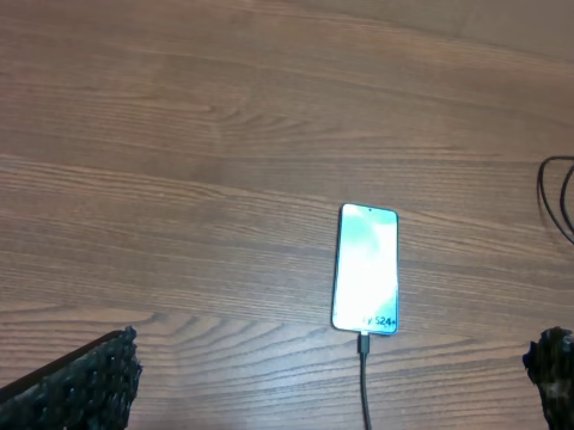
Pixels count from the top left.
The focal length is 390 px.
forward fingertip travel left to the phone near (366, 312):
28.0 cm.
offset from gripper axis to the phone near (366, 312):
Right: 4.9 cm, down: 22.3 cm.
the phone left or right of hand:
Right.
